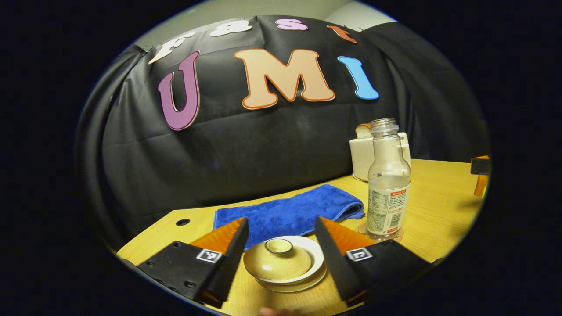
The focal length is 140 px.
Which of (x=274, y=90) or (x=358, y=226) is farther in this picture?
(x=274, y=90)

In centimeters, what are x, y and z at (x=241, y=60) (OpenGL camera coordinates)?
(-14.9, 43.8, -38.7)

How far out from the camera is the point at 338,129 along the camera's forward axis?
0.487m

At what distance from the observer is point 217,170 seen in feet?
1.478

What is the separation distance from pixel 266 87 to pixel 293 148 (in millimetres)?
254

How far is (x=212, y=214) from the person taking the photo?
38.7 centimetres

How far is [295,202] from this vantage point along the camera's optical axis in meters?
0.320

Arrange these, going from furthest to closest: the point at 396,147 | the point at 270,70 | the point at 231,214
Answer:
the point at 270,70 → the point at 231,214 → the point at 396,147

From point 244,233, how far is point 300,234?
13.9cm

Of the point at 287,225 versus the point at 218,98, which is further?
the point at 218,98

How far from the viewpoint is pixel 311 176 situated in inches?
19.96

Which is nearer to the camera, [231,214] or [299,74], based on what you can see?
[231,214]

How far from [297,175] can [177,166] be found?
1.479 feet

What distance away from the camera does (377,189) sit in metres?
0.135

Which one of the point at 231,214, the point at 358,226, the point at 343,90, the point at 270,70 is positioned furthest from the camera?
the point at 343,90

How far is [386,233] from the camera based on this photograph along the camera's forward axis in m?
0.125

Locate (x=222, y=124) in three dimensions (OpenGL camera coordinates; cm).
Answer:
(-19.5, 13.9, -42.6)

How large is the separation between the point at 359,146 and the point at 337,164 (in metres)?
0.126

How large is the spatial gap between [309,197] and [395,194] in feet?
0.780

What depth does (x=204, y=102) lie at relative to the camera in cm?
39.9

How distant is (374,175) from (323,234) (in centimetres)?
10.0

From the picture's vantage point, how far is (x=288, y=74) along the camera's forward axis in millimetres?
416

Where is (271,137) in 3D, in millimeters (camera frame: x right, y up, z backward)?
(-32, 92, -459)
